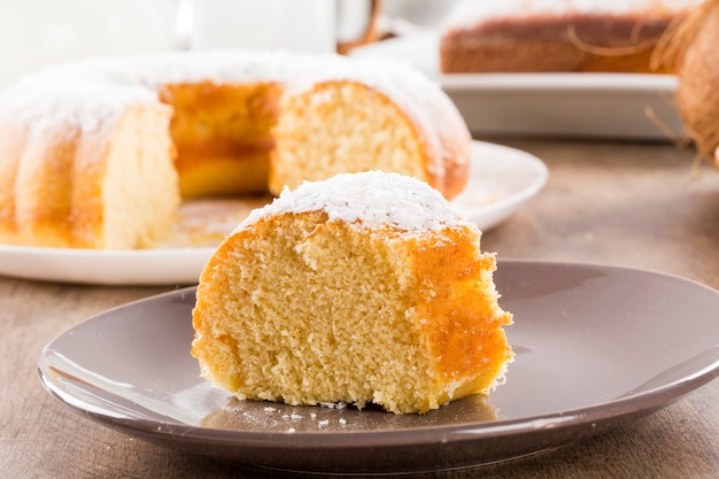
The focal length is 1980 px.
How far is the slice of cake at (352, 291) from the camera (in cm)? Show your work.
Edge pixels: (191, 316), (511, 316)
Actual size ≈ 9.2 cm
Size in pixels = 511 - 191 = 320 px
Distance from the camera = focal length × actual size / size in pixels = 1980 × 9.2 / 320 = 56.9 cm
